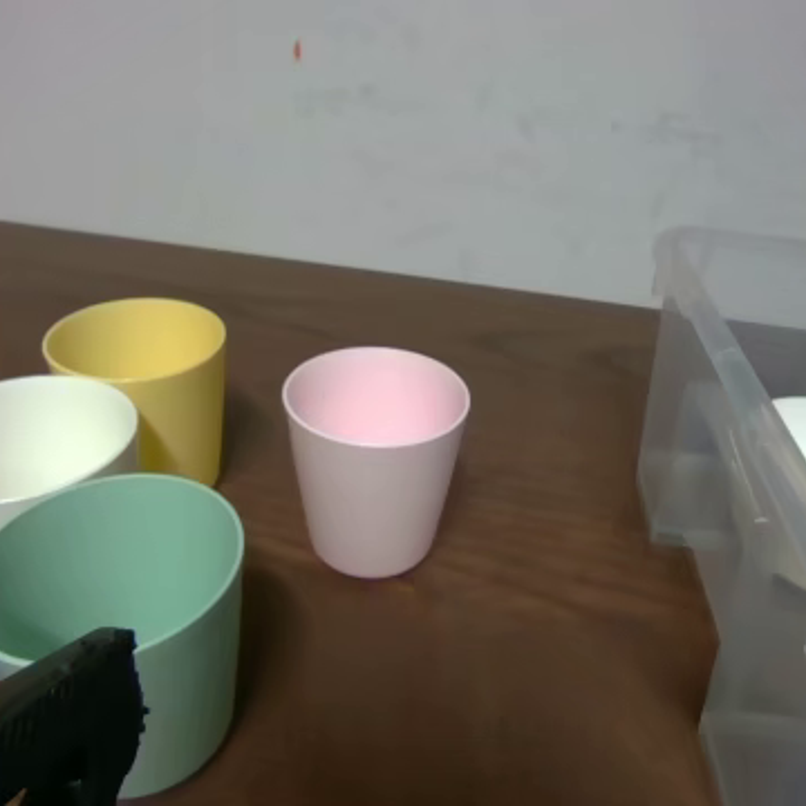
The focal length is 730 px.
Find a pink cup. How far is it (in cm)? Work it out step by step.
Location: (375, 399)
Endpoints: (367, 347), (407, 567)
Apparent span = √((407 - 367)² + (567 - 347)²) = 224 px
Actual span ≈ 10.1 cm
Depth = focal length × actual span / apparent span = 730 × 10.1 / 224 = 32.9 cm
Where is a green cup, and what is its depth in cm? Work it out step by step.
Location: (117, 556)
Endpoints: (28, 511), (232, 703)
Apparent span = √((232 - 28)² + (703 - 511)²) = 280 px
Actual span ≈ 9.1 cm
Depth = focal length × actual span / apparent span = 730 × 9.1 / 280 = 23.7 cm
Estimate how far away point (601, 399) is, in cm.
48.2
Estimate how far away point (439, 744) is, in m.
0.265
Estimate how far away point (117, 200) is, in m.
0.623
